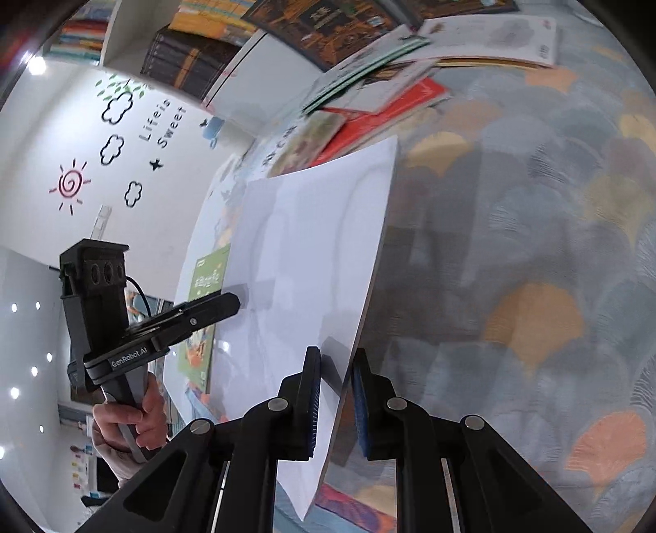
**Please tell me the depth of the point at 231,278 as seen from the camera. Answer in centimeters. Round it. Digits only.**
21

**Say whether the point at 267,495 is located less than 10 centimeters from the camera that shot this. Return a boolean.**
true

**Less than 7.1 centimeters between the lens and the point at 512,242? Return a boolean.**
false

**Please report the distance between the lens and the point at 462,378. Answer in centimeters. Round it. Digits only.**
12

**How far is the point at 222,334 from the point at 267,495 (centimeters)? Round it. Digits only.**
19

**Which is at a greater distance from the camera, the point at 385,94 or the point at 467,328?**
point at 385,94

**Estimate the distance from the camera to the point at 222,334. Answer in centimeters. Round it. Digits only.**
22

